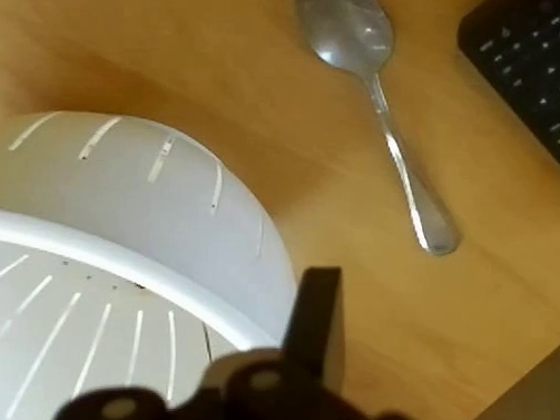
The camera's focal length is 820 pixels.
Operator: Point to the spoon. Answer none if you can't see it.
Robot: [380, 86]
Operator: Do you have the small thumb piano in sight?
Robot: No
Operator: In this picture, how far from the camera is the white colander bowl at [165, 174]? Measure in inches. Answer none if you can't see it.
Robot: Roughly 13.9 in
